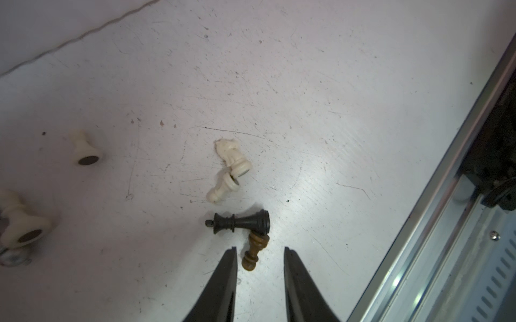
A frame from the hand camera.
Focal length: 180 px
From the fingertips, the distance to the brass-gold pawn comes to 4 centimeters.
